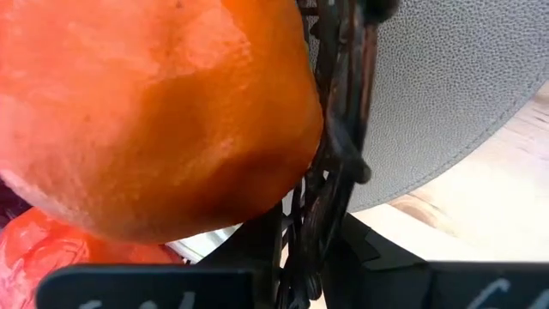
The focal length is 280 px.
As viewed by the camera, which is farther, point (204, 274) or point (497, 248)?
point (497, 248)

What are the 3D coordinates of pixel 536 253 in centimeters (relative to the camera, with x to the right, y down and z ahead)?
(14.8, 5.3, 15.4)

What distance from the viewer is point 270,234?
0.233 ft

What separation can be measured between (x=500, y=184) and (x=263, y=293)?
16.2cm

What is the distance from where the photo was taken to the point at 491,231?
161 mm

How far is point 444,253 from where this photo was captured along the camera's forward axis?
0.595 feet

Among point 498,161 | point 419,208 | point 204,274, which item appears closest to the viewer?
point 204,274

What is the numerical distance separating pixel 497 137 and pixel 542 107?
2.1 cm

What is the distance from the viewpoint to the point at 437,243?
0.18m

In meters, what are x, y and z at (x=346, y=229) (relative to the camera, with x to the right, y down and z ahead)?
(0.020, 0.019, 0.075)

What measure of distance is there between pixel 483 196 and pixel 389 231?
0.06 meters

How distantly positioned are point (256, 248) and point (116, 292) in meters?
0.03

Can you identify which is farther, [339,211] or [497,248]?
[497,248]

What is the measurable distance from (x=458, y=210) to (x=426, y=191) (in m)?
0.02

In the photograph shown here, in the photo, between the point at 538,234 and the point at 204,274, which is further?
the point at 538,234

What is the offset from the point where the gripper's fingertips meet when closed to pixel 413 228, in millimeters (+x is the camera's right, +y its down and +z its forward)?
(84, 29, 76)

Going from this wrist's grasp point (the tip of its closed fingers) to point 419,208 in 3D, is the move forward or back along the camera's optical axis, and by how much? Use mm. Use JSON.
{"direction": "forward", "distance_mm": 69}

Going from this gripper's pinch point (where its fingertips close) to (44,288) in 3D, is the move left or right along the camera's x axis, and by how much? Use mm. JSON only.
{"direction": "left", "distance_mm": 40}

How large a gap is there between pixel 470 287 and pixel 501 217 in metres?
0.16

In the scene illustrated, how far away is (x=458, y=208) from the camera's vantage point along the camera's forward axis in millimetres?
166

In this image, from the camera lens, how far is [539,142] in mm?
134

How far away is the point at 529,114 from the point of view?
13.1 centimetres

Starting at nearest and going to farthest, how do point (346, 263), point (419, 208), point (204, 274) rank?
point (204, 274) → point (346, 263) → point (419, 208)

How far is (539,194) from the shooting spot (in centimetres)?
14.3

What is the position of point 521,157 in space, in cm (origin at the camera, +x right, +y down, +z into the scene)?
(12.7, 0.0, 14.0)

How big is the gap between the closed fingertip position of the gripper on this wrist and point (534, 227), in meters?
0.14

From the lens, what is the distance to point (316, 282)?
0.08m
